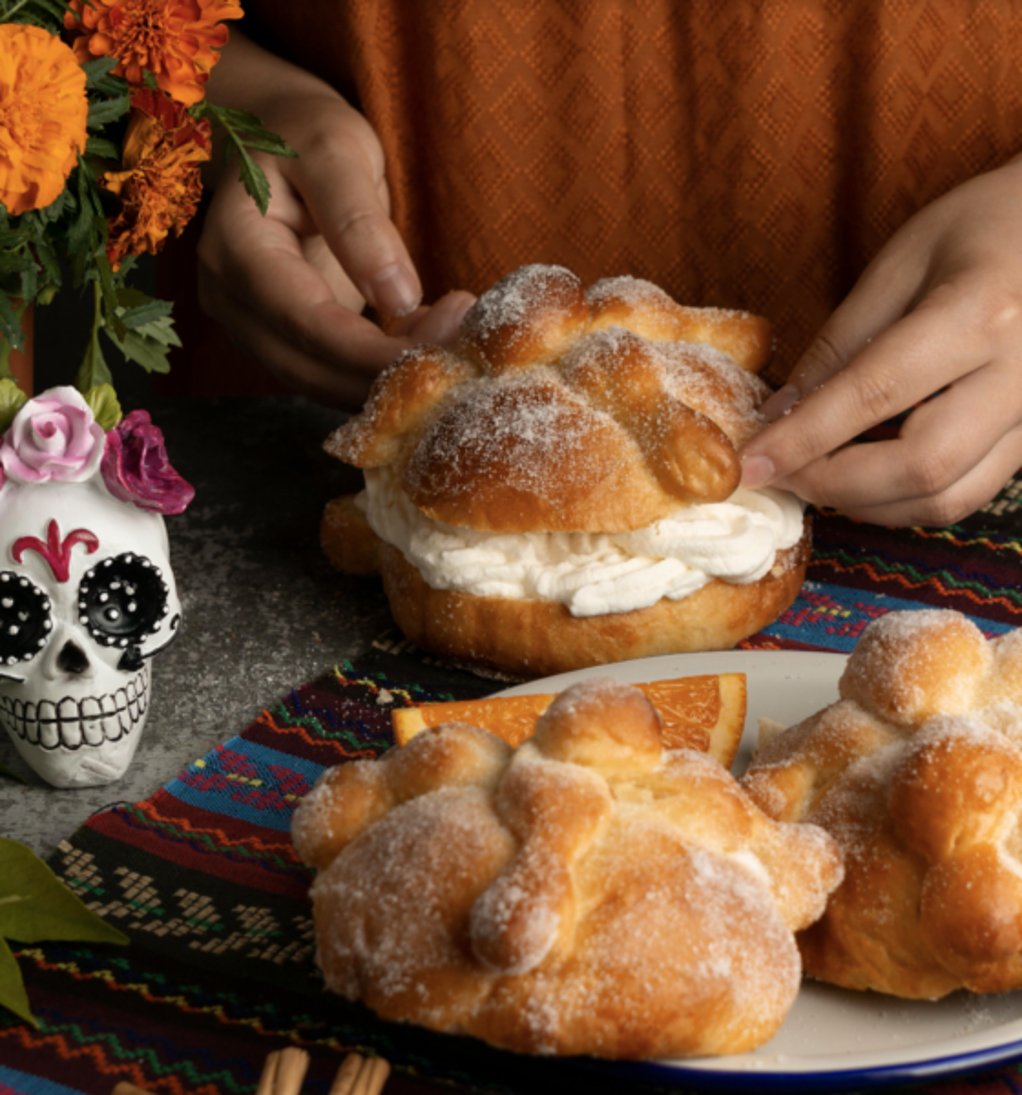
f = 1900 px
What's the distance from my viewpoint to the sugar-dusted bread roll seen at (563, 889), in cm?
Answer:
The sugar-dusted bread roll seen at (563, 889) sits about 33.3 centimetres away.
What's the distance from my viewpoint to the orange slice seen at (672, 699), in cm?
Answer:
The orange slice seen at (672, 699) sits about 44.6 centimetres away.
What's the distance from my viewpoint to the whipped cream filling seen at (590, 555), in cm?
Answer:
The whipped cream filling seen at (590, 555) sits about 49.1 centimetres away.
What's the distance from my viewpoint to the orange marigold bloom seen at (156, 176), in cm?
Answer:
The orange marigold bloom seen at (156, 176) sits about 44.8 centimetres away.
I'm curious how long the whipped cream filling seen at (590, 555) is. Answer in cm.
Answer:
My estimate is 10.8 centimetres.
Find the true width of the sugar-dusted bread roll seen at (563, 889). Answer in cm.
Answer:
Looks like 9.3 centimetres.
